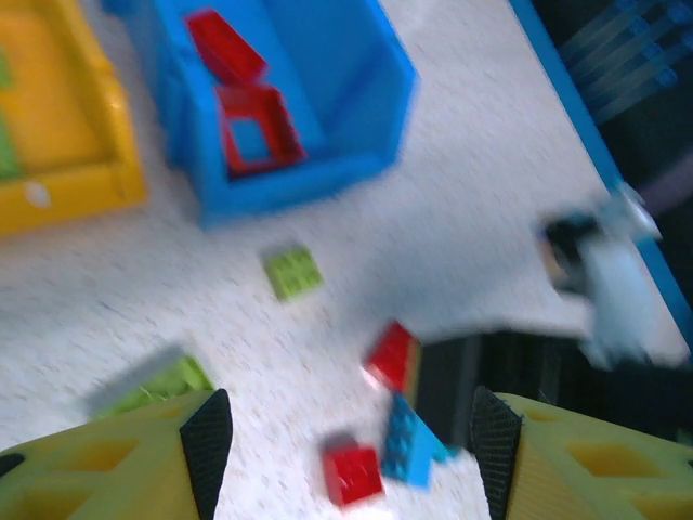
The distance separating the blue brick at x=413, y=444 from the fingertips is 21.7cm.
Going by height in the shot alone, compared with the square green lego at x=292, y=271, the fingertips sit lower.
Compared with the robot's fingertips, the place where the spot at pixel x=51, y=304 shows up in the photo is higher.
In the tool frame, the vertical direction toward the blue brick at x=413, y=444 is down.
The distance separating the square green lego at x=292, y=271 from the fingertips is 21.4cm.
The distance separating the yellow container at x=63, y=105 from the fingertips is 30.5cm.
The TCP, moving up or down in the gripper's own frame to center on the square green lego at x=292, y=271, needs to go 7.2cm down.
